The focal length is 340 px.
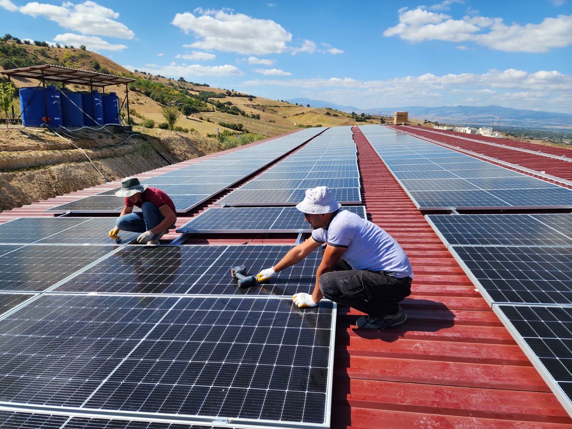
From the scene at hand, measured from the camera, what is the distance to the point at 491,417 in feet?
11.9

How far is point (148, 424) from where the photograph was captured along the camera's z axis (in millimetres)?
3258

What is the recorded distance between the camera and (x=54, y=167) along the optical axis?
30141 mm

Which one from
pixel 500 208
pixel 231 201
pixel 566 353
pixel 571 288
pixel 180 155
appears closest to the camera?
pixel 566 353

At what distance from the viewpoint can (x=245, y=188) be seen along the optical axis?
12.9 m

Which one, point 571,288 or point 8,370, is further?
point 571,288

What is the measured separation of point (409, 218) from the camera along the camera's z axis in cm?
973

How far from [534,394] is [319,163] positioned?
14607 millimetres

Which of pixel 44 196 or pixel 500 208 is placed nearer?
pixel 500 208

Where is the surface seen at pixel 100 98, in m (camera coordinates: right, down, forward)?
(-20.92, -13.13, 38.53)

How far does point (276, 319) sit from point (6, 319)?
3.95 m

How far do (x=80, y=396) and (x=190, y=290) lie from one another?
223 cm

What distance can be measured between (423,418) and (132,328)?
377cm

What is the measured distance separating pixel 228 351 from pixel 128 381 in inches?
44.0

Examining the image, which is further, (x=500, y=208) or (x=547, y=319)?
(x=500, y=208)

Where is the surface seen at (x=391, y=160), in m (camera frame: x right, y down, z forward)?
(5.58, -2.87, 18.09)

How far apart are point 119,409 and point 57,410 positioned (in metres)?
0.64

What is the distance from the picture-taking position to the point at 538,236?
7.23 m

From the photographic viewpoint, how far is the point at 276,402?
11.3 ft

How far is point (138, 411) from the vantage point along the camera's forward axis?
3373 millimetres

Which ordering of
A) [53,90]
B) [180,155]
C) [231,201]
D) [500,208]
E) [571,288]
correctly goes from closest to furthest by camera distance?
[571,288]
[500,208]
[231,201]
[53,90]
[180,155]

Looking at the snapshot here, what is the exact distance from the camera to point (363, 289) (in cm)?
493

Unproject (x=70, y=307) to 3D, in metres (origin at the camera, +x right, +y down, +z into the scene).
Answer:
(-3.30, 1.43, 5.23)
